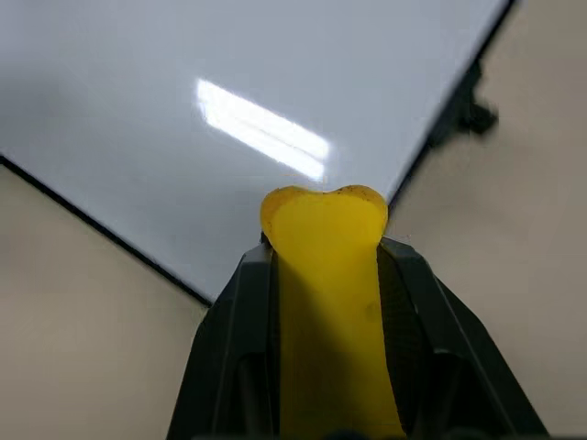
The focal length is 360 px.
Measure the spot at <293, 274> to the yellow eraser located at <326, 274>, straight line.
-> 8 mm
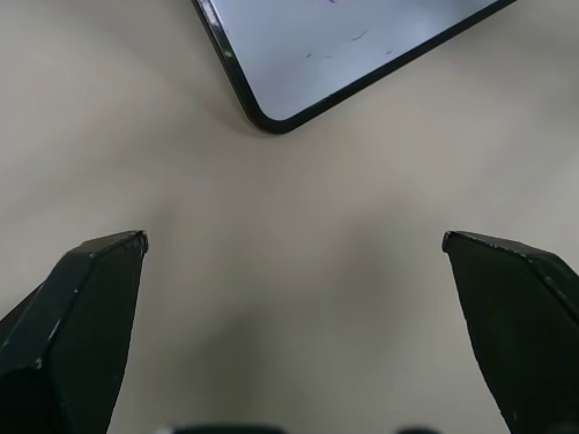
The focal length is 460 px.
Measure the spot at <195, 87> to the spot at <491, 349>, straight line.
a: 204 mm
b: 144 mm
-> b
